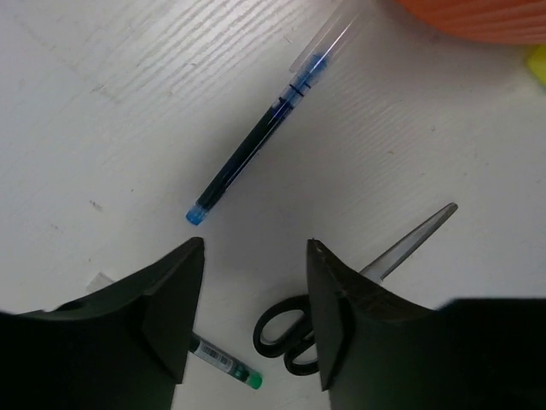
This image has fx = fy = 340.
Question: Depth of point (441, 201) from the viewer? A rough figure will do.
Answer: 0.20 metres.

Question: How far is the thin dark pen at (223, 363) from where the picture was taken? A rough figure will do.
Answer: 0.24 metres.

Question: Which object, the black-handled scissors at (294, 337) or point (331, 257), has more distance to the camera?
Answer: The black-handled scissors at (294, 337).

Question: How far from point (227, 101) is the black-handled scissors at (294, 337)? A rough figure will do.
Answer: 0.16 metres.

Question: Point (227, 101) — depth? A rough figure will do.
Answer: 0.17 metres.

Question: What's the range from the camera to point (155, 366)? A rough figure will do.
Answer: 0.09 metres.

